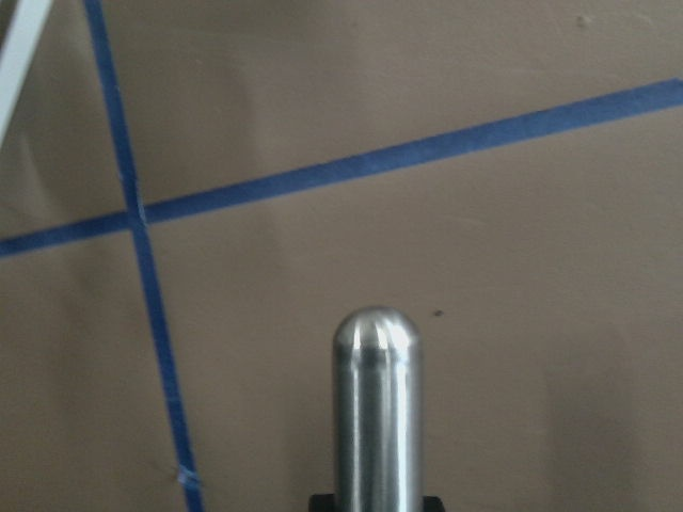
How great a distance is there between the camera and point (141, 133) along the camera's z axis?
0.776 ft

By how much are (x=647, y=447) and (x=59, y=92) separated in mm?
307

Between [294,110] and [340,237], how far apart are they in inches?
2.30

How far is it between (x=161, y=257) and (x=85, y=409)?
0.319ft

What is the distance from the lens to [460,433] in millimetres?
208

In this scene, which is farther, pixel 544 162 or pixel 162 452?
pixel 162 452

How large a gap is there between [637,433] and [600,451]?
0.051 feet

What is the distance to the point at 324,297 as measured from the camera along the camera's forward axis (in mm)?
219

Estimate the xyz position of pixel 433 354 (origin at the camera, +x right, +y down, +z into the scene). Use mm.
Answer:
(38, 40, 208)

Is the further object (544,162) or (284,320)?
(284,320)

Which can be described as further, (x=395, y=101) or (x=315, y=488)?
(x=315, y=488)

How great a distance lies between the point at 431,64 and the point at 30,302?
0.780ft

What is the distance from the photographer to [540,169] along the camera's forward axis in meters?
0.189

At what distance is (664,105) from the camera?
17.5 centimetres

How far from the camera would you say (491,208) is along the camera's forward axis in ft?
0.640

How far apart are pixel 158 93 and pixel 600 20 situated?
187 millimetres

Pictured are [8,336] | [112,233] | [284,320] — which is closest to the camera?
[284,320]

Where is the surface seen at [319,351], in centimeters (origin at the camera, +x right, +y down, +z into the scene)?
(-1.0, 4.2, 22.3)

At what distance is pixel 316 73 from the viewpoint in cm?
20.9

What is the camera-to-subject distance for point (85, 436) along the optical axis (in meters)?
0.266

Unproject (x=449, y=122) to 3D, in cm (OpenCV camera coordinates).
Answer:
(4.3, -5.4, 19.6)

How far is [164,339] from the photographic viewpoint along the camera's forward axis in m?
0.245

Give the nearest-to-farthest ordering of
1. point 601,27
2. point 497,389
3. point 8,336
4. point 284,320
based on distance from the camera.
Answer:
point 601,27
point 497,389
point 284,320
point 8,336
